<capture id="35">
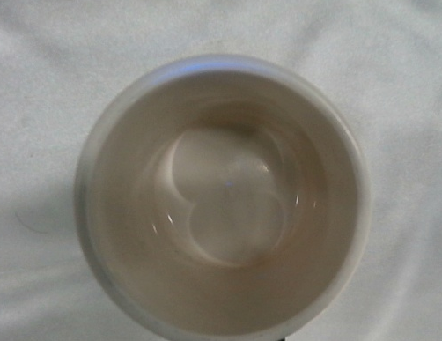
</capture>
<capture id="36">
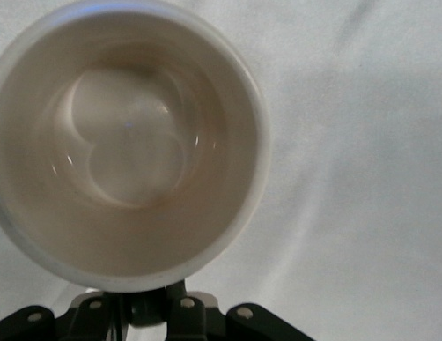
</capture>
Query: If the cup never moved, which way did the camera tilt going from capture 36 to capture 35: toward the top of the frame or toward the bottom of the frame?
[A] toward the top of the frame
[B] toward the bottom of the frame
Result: A
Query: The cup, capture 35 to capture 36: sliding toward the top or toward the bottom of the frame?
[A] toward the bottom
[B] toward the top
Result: B
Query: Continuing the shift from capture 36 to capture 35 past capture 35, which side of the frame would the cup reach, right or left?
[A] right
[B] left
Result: A
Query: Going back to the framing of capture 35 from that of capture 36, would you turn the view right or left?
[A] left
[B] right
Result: A
